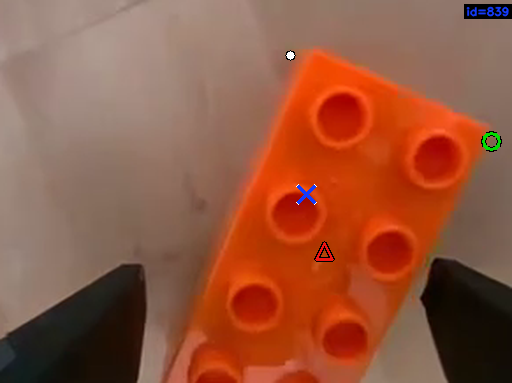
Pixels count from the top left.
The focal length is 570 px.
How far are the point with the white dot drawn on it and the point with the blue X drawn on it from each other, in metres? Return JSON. {"value_m": 0.031}
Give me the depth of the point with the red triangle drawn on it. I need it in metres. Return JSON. {"value_m": 0.094}
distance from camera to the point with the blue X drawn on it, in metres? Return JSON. {"value_m": 0.090}
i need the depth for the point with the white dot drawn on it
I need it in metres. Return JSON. {"value_m": 0.106}
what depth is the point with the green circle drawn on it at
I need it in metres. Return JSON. {"value_m": 0.113}
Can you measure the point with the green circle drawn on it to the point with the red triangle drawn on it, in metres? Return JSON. {"value_m": 0.044}
